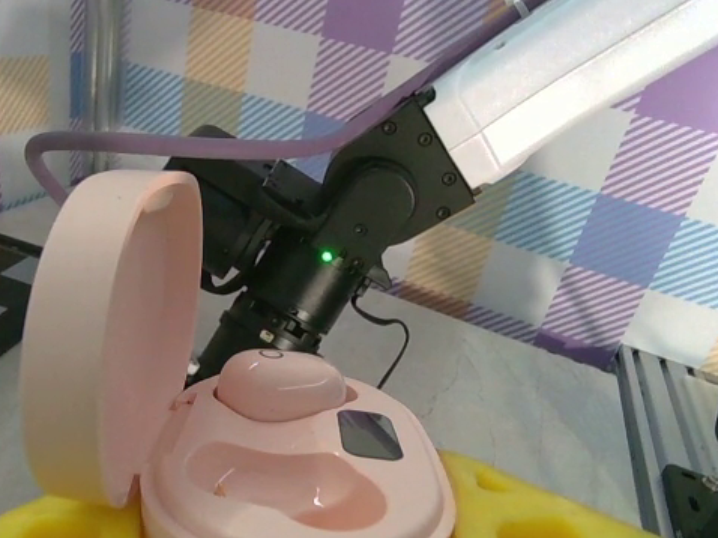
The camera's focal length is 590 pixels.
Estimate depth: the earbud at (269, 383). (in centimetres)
8.6 centimetres.
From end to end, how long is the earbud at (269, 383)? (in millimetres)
Approximately 19 millimetres.
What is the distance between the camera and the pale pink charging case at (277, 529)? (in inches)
Around 2.3 inches.
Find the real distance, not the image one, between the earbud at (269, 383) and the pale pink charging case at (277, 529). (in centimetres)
~2.8 centimetres
